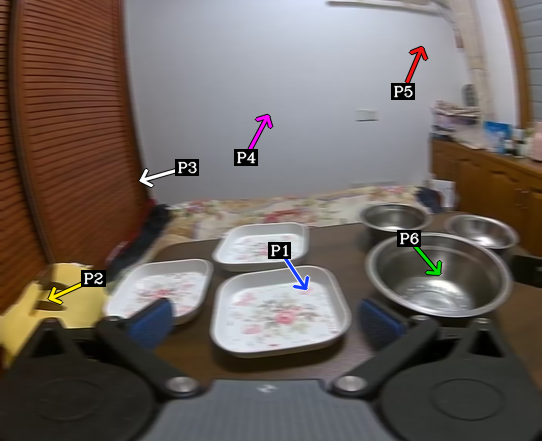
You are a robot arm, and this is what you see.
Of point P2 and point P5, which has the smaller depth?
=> Point P2
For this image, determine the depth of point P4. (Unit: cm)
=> 203 cm
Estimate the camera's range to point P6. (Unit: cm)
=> 32 cm
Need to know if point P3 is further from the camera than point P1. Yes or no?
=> Yes
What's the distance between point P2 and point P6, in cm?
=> 79 cm
